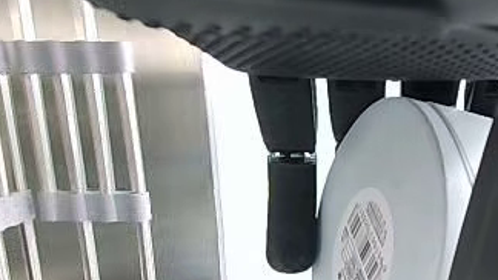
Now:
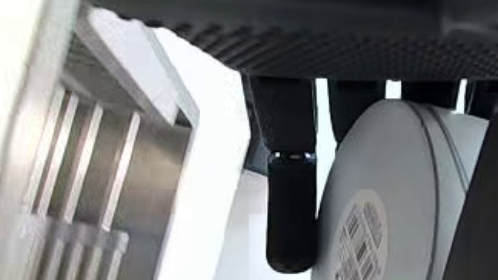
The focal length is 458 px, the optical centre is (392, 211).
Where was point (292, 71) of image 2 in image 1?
on the gripper
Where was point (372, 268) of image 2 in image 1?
moved
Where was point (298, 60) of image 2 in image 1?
on the gripper
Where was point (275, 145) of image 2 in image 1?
on the gripper
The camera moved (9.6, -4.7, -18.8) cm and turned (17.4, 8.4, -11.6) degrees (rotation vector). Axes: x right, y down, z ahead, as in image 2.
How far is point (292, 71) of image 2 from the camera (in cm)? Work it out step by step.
Match in image 1: it moves with the camera, so can't triangulate
Estimated depth ≈ 9.2 cm
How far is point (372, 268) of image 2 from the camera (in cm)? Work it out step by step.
Match in image 1: it moved, so can't triangulate
Estimated depth ≈ 9.8 cm
